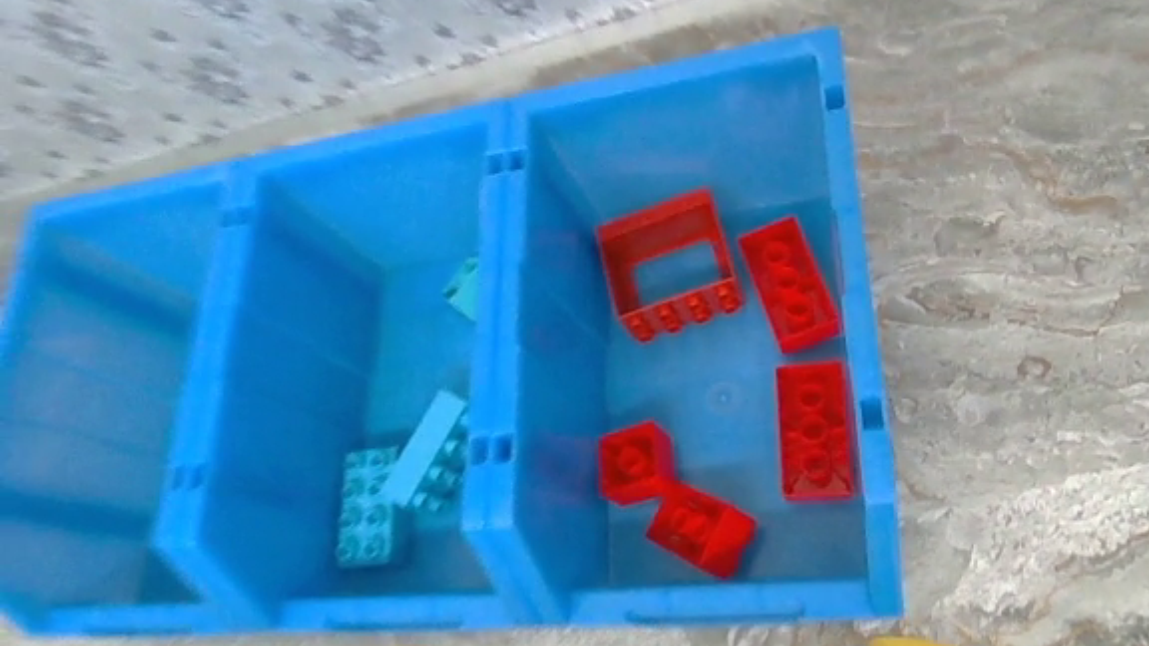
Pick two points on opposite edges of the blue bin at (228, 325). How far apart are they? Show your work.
Physical size ~ 24.0 cm
Edges: (426, 118), (452, 626)
Size in pixels = sqrt((452 - 426)**2 + (626 - 118)**2) = 509 px
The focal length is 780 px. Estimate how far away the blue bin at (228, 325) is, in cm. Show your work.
Depth = focal length * physical size / size in pixels = 780 * 24.0 / 509 = 36.8 cm
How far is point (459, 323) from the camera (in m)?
0.466
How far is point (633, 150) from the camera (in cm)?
38.6
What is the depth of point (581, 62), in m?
0.524
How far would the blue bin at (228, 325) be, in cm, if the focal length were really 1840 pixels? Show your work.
Depth = focal length * physical size / size in pixels = 1840 * 24.0 / 509 = 86.8 cm
